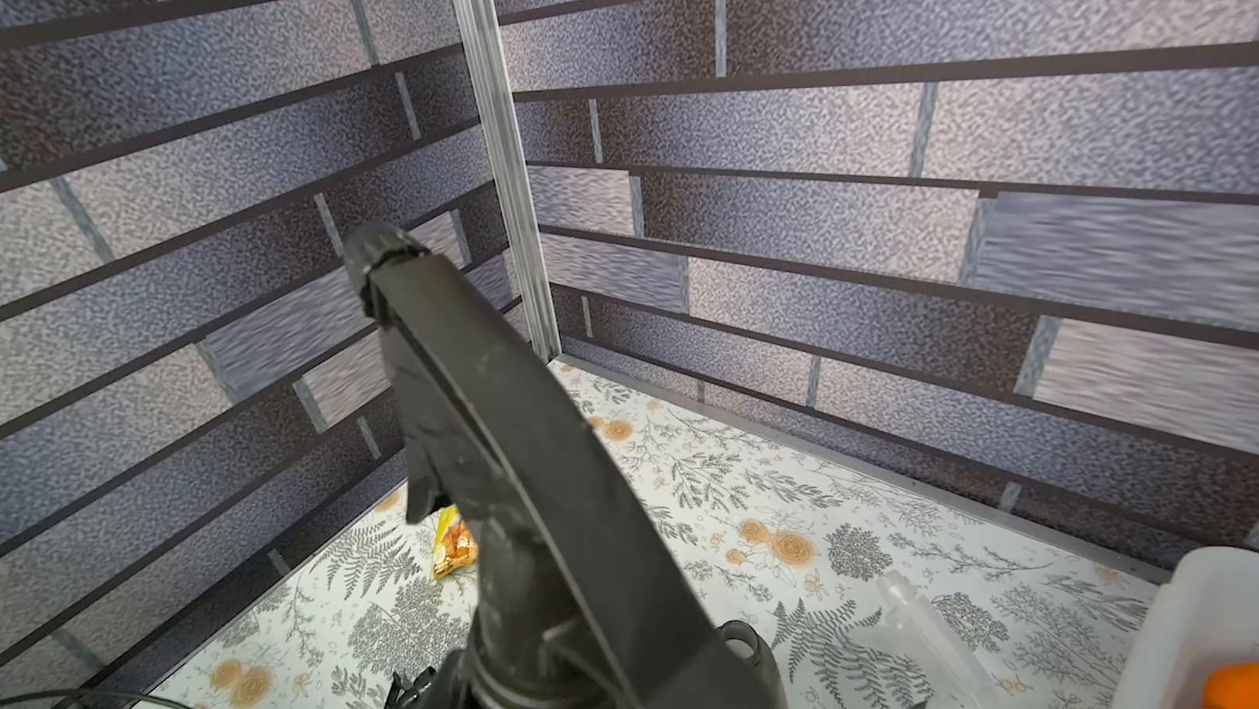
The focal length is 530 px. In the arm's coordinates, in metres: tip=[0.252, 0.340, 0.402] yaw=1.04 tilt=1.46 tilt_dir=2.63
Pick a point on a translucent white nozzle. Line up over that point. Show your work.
Translucent white nozzle: at (924, 628)
Spot straight below the gripper: (555, 677)
Error right in the picture ≈ 0.158 m
Error up in the picture ≈ 0.112 m
Picture right, in the arm's axes = (cos(yaw), sin(yaw)) = (cos(1.04), sin(1.04)) = (0.506, 0.862)
Picture up, in the arm's axes = (-sin(yaw), cos(yaw)) = (-0.862, 0.506)
Move = error right * picture right + error up * picture up = 0.158 * (0.506, 0.862) + 0.112 * (-0.862, 0.506) = (-0.017, 0.193) m
Target = tip + move = (0.252, 0.340) + (-0.017, 0.193) = (0.235, 0.533) m
Distance to move = sqrt((-0.017)^2 + 0.193^2) = 0.194 m
Already lined up (within 0.02 m)? 0.194 >= 0.02, so no
